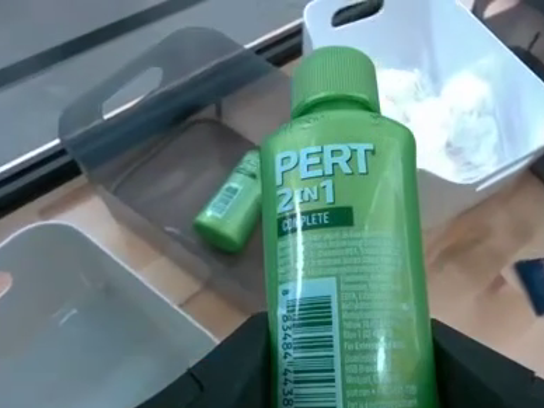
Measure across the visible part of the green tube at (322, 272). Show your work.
Actual span ≈ 3.1 cm
Edge pixels: (266, 273), (424, 272)
Apparent span = √((424 − 266)² + (273 − 272)²) = 158 px
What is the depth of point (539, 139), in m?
0.341
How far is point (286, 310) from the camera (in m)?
0.084
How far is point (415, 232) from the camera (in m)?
0.090
